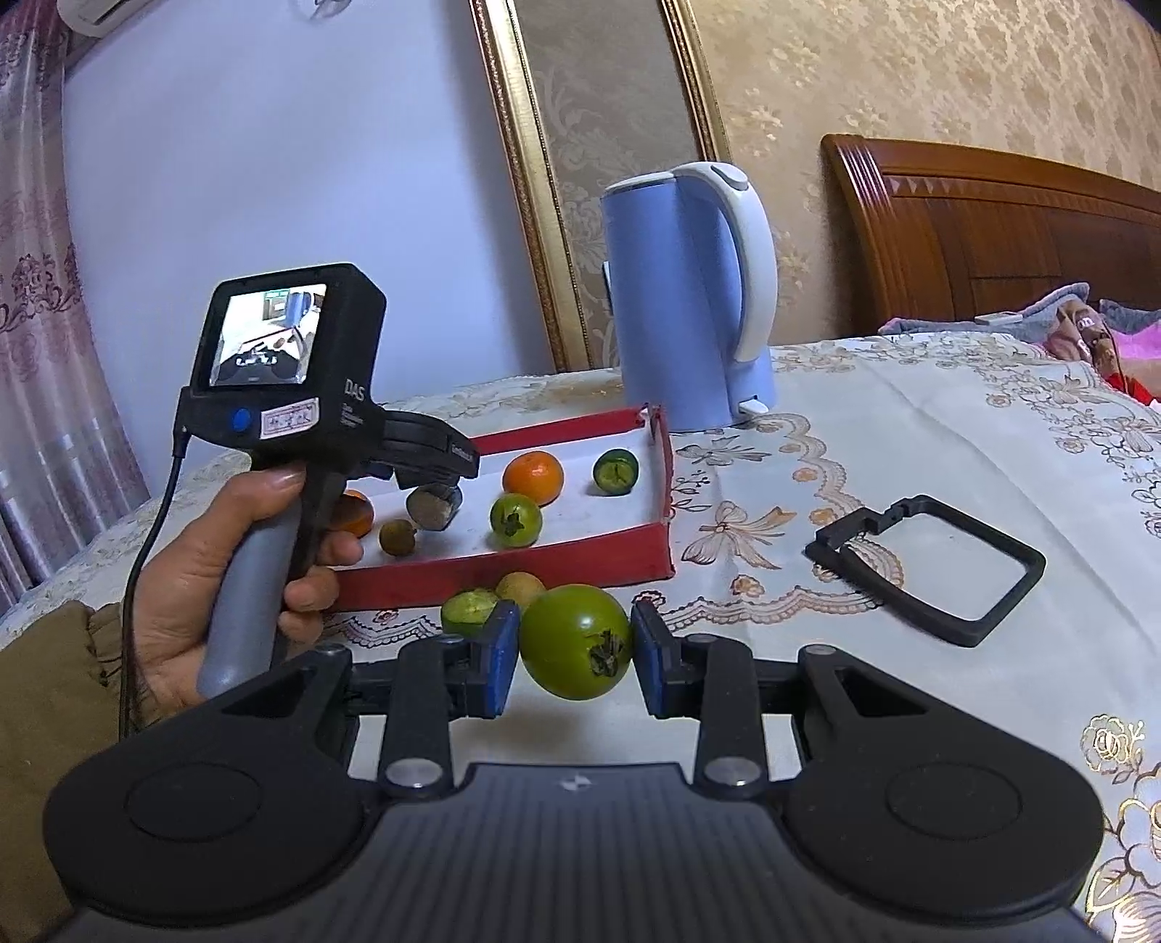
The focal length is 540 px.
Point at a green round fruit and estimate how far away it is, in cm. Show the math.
Position in the image: (614, 473)
Endpoints: (616, 449), (616, 495)
Apparent size = 495 - 449 = 46 px
Physical size ≈ 3.3 cm
Depth = focal length · physical size / apparent size = 540 · 3.3 / 46 = 38.7 cm
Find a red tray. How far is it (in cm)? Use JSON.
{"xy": [599, 538], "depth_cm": 27.8}
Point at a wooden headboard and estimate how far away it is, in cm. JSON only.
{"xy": [965, 233], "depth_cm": 85.1}
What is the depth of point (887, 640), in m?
0.21
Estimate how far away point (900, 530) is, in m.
0.27
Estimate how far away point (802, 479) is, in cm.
34.8
